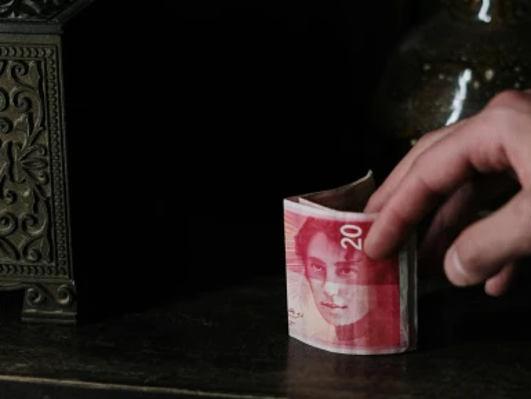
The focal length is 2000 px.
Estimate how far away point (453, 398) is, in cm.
82.0
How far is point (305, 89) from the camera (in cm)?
106.4
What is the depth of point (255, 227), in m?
1.03
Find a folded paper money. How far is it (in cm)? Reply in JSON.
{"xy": [345, 276], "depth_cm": 84.3}
